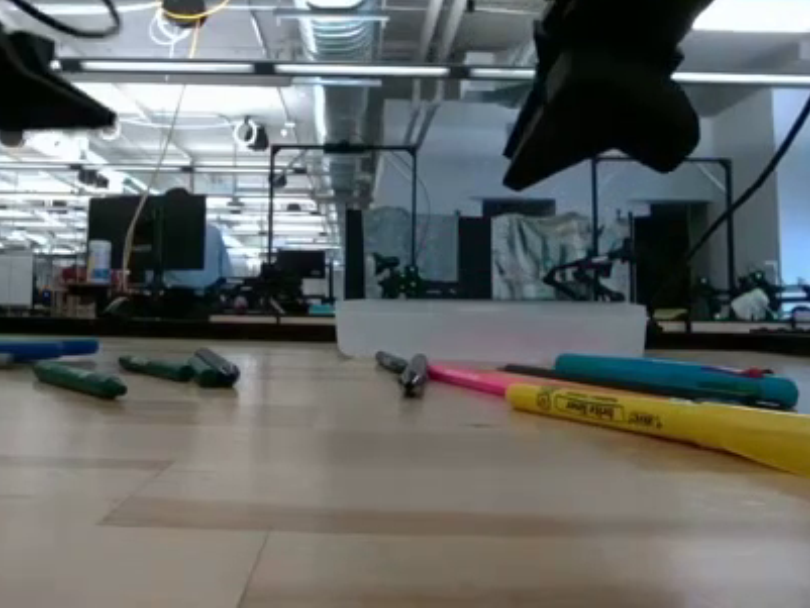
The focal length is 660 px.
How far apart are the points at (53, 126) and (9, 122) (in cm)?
2.4
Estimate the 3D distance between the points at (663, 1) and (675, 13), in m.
0.009
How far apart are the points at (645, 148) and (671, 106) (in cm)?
1.9
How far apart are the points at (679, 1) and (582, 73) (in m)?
0.08
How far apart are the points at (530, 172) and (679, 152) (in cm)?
10.1
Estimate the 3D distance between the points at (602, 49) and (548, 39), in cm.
10.1
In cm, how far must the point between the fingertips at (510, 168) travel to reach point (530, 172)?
2.7
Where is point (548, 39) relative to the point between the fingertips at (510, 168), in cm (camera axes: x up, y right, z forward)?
6.8, 1.5, -2.4
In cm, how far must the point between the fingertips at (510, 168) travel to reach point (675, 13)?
12.0
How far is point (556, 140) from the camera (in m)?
0.34
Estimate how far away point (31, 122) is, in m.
0.40
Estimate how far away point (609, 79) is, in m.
0.26
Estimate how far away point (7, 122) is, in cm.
39.0
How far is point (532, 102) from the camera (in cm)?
38.0
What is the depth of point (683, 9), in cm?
29.6
